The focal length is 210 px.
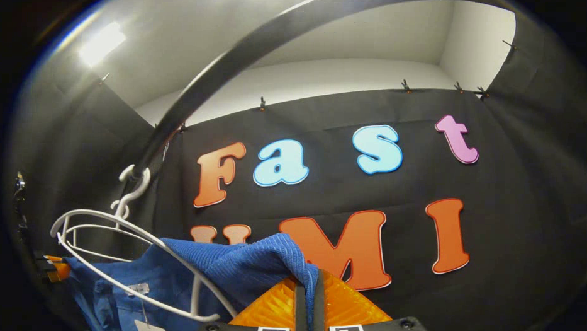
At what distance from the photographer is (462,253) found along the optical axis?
43.0 centimetres

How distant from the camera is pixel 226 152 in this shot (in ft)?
3.25

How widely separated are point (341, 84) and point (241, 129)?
1.01 metres

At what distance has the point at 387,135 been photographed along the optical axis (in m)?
0.79

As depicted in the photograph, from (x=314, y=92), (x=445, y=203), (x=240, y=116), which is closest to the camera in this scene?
(x=445, y=203)

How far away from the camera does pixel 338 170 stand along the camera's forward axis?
766 millimetres

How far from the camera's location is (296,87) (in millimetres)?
1654

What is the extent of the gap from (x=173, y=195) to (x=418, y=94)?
1449 mm

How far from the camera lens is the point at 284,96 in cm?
160.9

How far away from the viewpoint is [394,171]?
2.262 ft

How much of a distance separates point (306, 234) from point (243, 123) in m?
0.77

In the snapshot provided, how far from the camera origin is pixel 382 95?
95.2 centimetres

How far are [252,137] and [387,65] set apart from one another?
64.80 inches

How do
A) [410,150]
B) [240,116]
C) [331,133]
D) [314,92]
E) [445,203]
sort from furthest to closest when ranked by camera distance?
[314,92] > [240,116] > [331,133] > [410,150] > [445,203]

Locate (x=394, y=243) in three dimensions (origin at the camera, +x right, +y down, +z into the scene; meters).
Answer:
(0.327, 0.281, 0.546)

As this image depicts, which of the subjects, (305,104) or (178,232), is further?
(305,104)

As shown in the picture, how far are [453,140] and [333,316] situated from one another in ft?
3.08

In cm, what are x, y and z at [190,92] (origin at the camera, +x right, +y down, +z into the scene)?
(-6.7, -5.5, 11.1)

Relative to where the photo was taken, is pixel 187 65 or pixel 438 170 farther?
pixel 187 65

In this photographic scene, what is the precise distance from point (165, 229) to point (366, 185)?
3.182 feet

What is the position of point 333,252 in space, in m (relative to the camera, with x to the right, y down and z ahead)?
(0.130, 0.321, 0.593)

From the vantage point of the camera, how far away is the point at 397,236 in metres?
0.56

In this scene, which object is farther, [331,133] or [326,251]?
[331,133]
